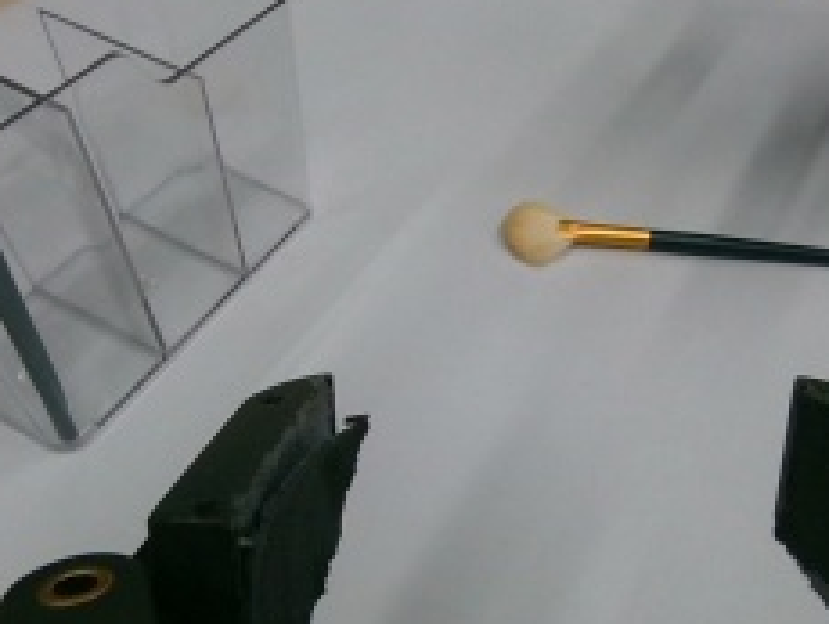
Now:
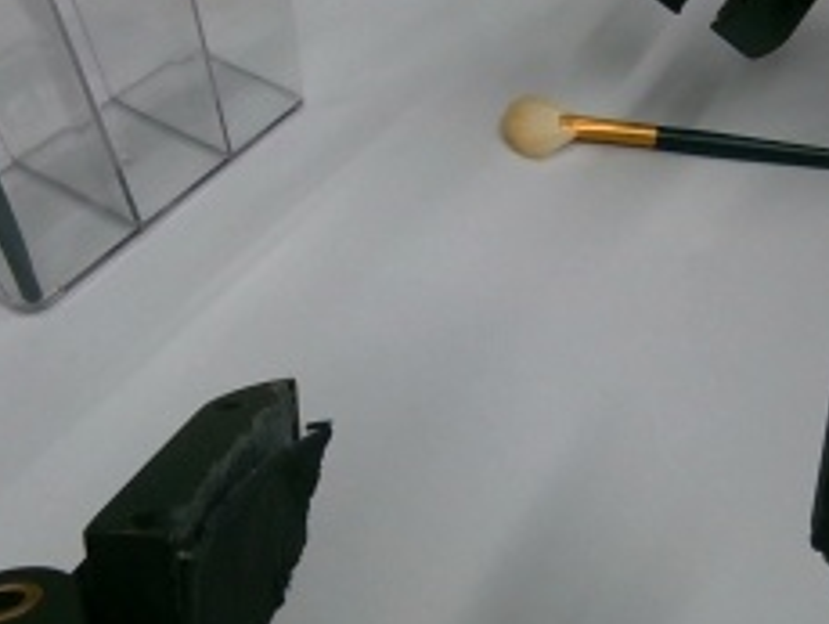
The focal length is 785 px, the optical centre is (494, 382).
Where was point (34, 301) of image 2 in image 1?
[70, 439]
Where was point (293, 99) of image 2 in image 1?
[302, 209]
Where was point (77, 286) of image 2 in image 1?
[110, 420]
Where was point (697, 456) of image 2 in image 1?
[706, 570]
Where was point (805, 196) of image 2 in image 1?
[791, 295]
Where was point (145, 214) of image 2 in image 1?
[170, 341]
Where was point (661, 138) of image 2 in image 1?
[654, 241]
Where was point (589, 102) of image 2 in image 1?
[584, 207]
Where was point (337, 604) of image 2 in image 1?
out of view
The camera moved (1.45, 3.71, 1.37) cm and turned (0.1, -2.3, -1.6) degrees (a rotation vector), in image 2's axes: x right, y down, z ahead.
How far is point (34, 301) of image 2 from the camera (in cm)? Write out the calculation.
In image 1: (70, 439)
Lens distortion: small
With the camera's turn undone = (70, 439) rotated by (-0.1, 2.3, 1.6) degrees = (108, 428)
Disparity in y = 428 - 301 = 127 px
Pixels from centre = 428 - 382 = 46 px
Depth = (focal length * move down - pixels from centre * move ahead) / disparity = (785 * 3.71 - 46 * 1.37) / 127 = (2912.35 - 63.02) / 127 = 2849.33 / 127 = 22.4 cm
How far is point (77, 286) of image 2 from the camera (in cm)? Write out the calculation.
In image 1: (110, 420)
Lens distortion: small
With the camera's turn undone = (110, 420) rotated by (-0.1, 2.3, 1.6) degrees = (147, 411)
Disparity in y = 411 - 286 = 125 px
Pixels from centre = 411 - 382 = 29 px
Depth = (focal length * move down - pixels from centre * move ahead) / disparity = (785 * 3.71 - 29 * 1.37) / 125 = (2912.35 - 39.73) / 125 = 2872.62 / 125 = 23.0 cm
